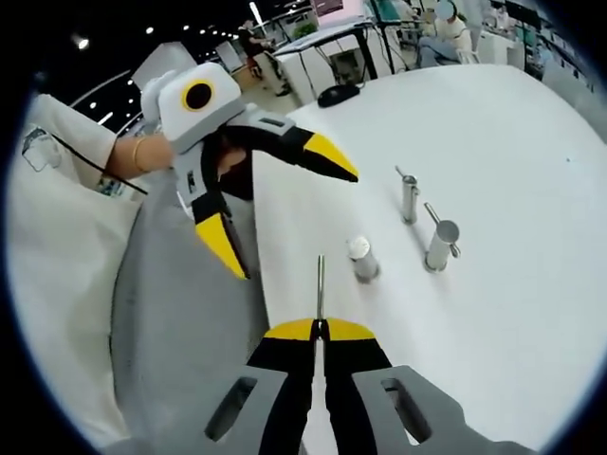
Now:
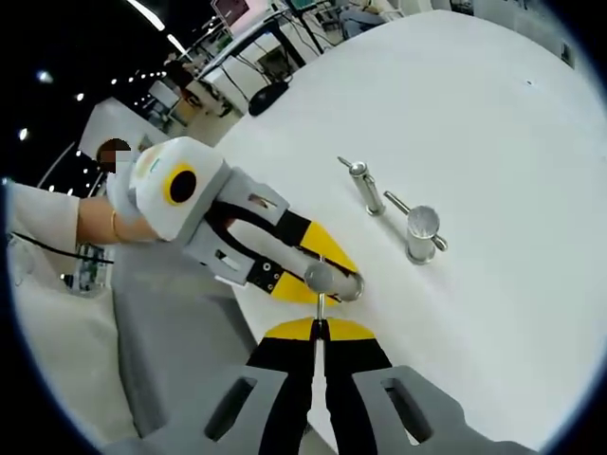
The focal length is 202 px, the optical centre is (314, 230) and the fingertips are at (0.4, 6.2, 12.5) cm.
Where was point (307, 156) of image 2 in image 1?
[363, 159]
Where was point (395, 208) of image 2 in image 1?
[429, 217]
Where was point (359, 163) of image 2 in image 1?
[411, 175]
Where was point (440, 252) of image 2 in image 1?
[453, 260]
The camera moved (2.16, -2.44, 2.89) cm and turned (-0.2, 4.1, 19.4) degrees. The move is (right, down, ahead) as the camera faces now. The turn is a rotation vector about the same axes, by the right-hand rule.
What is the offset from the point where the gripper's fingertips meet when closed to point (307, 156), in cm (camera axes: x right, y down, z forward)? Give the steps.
Same point in image 1: (363, 159)
Lens distortion: too large to triangulate
Depth by eye ≈ 25.0 cm
Right of the camera ≈ -0.9 cm
Down from the camera ≈ -9.7 cm
Offset = (right, down, depth) - fingertips = (-0.9, -9.7, 25.0) - (0.4, 6.2, 12.5) = (-1.3, -15.9, 12.5) cm
Would closing now pinch that exact spot? no
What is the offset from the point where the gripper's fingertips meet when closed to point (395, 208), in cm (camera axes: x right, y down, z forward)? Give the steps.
Same point in image 1: (429, 217)
Lens distortion: too large to triangulate
Depth by eye ≈ 17.3 cm
Right of the camera ≈ 7.5 cm
Down from the camera ≈ -2.1 cm
Offset = (right, down, depth) - fingertips = (7.5, -2.1, 17.3) - (0.4, 6.2, 12.5) = (7.1, -8.3, 4.8) cm
Would closing now pinch that exact spot? no
